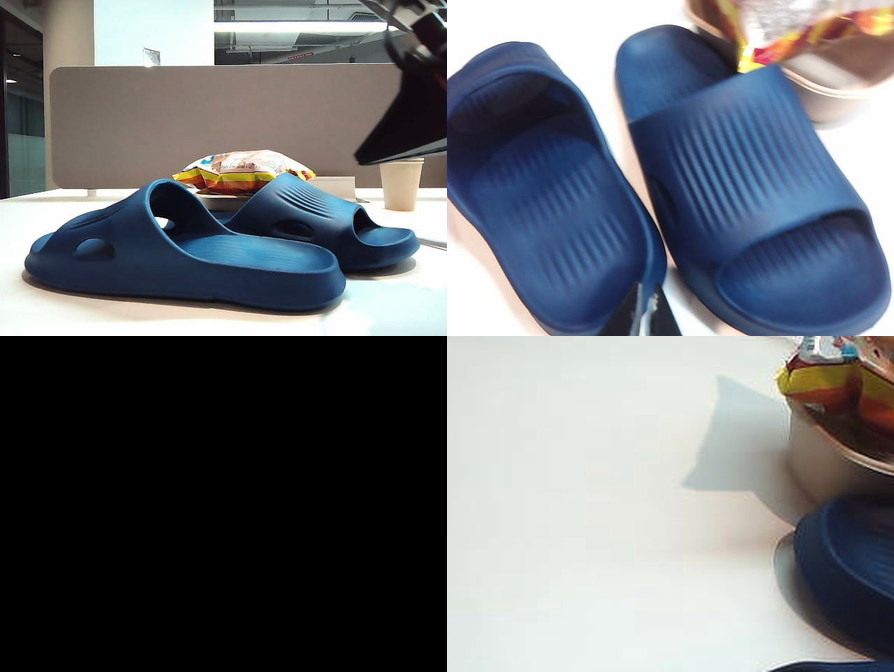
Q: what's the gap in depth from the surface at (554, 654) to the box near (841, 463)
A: ~84mm
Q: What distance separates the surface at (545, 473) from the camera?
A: ~345mm
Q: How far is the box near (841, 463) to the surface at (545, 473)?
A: ~147mm
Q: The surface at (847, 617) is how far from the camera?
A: ~292mm
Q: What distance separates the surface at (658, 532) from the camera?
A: ~328mm
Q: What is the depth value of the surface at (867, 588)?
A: ~285mm
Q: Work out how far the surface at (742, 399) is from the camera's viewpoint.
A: ~461mm
